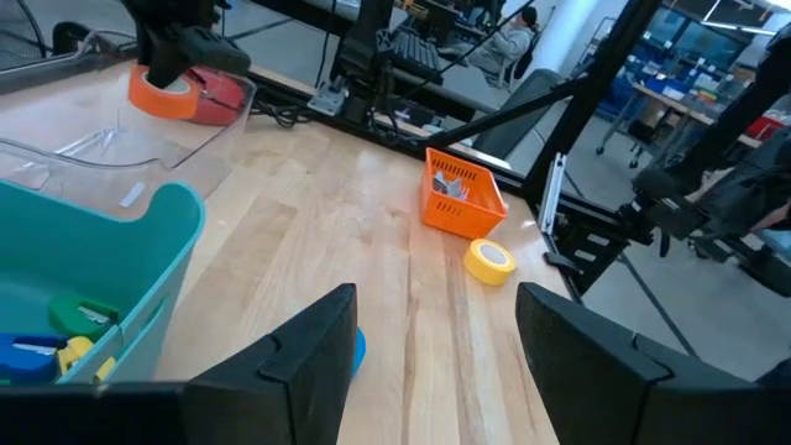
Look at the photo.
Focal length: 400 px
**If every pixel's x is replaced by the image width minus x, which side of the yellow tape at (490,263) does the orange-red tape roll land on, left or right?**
Right.

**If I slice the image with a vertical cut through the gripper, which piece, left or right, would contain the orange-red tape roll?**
Left.

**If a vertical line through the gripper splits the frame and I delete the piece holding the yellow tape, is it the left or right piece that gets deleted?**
Right.

